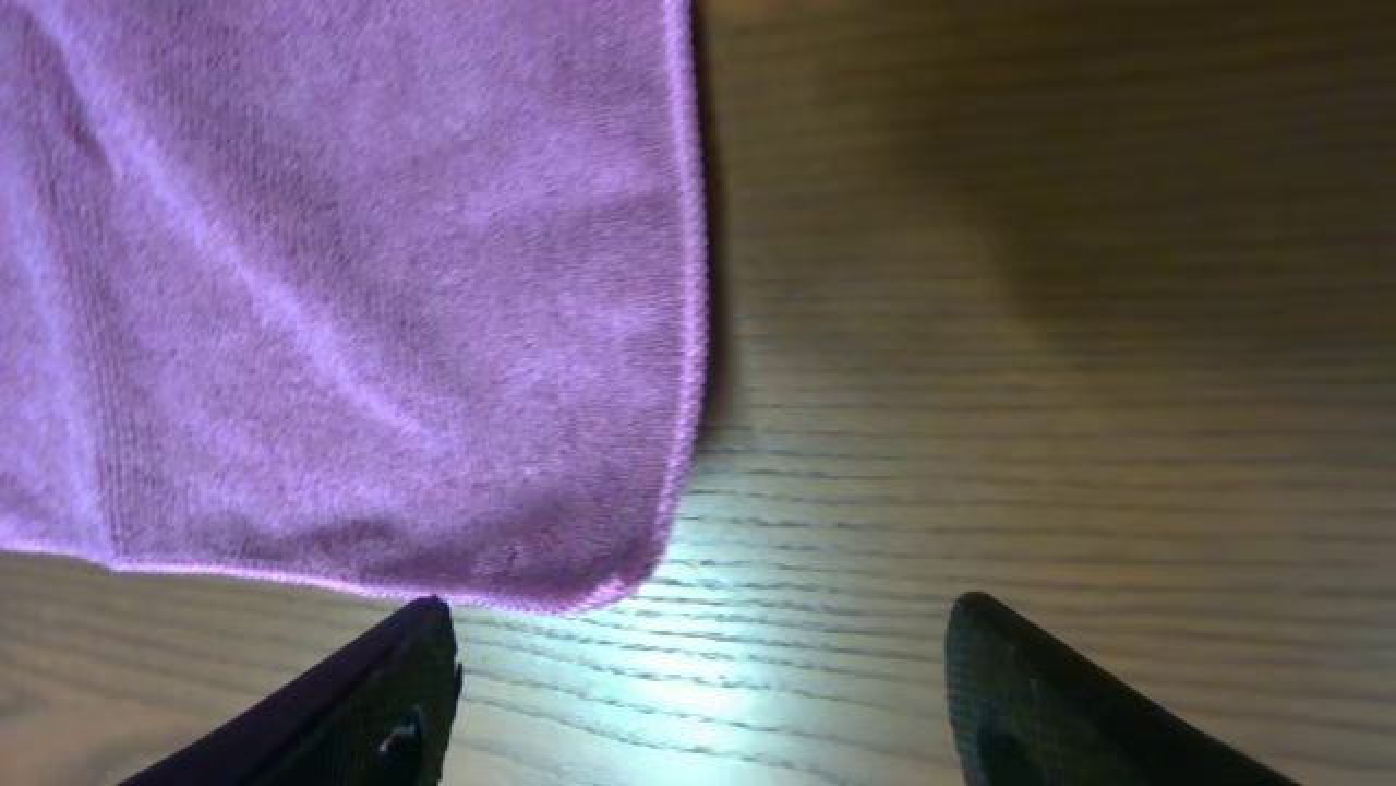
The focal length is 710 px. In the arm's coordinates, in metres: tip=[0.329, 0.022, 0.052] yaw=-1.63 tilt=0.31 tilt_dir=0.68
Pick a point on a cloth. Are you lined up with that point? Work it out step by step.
Cloth: pixel (352, 210)
Where the gripper would land: (753, 491)
Gap right in the picture ≈ -0.092 m
Gap up in the picture ≈ 0.060 m
Picture right, in the arm's axes = (cos(yaw), sin(yaw)) = (cos(-1.63), sin(-1.63)) = (-0.059, -0.998)
Picture up, in the arm's axes = (-sin(yaw), cos(yaw)) = (0.998, -0.059)
Move = gap right × picture right + gap up × picture up = -0.092 × (-0.059, -0.998) + 0.060 × (0.998, -0.059) = (0.065, 0.088) m
Target = tip + move = (0.329, 0.022) + (0.065, 0.088) = (0.394, 0.110) m
Distance to move = √(0.065² + 0.088²) = 0.109 m
Lined up (within 0.02 m)? 0.109 ≥ 0.02, so no
